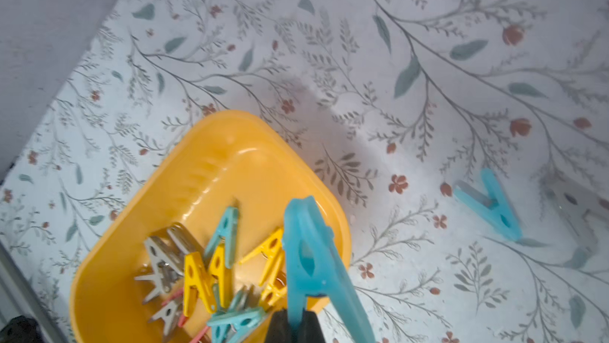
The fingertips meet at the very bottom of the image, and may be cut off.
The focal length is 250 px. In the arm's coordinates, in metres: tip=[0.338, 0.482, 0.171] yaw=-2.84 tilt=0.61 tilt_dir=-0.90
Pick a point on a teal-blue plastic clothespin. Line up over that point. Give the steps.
Teal-blue plastic clothespin: at (311, 259)
Spot straight below the gripper: (332, 259)
Gap right in the picture ~ 0.007 m, after correcting for the viewing angle (in raw pixels, the point is left of the landing spot)
Gap up in the picture ~ 0.025 m
Picture right, in the arm's axes = (cos(yaw), sin(yaw)) = (cos(-2.84), sin(-2.84)) = (-0.955, -0.297)
Picture up, in the arm's axes = (-sin(yaw), cos(yaw)) = (0.297, -0.955)
Move = gap right * picture right + gap up * picture up = 0.007 * (-0.955, -0.297) + 0.025 * (0.297, -0.955) = (0.001, -0.026) m
Goal = tip + move = (0.338, 0.482) + (0.001, -0.026) = (0.339, 0.456) m
Distance to move = sqrt(0.001**2 + (-0.026)**2) = 0.026 m
Lined up already (within 0.02 m)? 0.026 >= 0.02, so no
